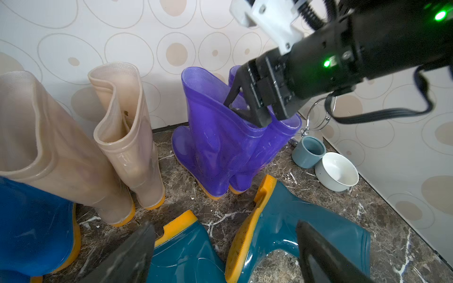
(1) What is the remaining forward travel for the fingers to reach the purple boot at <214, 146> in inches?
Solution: 7.4 in along the approach axis.
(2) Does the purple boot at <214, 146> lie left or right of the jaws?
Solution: Left for the purple boot at <214, 146>.
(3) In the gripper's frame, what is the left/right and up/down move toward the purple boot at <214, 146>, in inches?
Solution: The gripper should go 0.7 in left and 1.9 in down.
